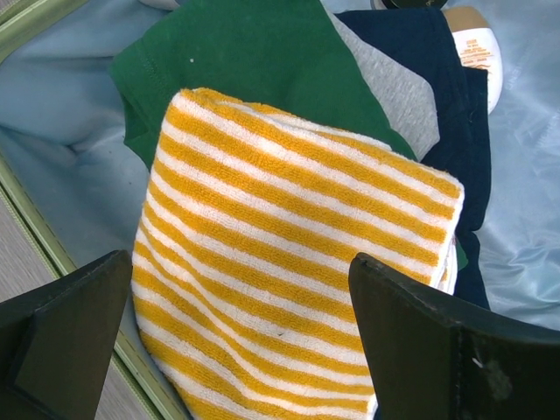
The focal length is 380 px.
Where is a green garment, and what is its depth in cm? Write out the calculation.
Pixel: (260, 50)
Edges: (117, 85), (362, 77)
Apparent size = sqrt((362 - 117)^2 + (85 - 77)^2) = 245 px
Real size: about 16.7 cm
Distance = focal length * real size / apparent size = 380 * 16.7 / 245 = 25.9 cm
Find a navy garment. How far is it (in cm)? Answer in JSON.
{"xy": [407, 32], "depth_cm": 29.6}
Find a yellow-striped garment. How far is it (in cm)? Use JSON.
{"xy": [283, 192], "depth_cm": 21.3}
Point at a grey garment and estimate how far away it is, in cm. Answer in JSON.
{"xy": [402, 91], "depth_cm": 28.5}
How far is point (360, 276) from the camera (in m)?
0.135
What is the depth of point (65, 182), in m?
0.266
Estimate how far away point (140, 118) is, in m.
0.260
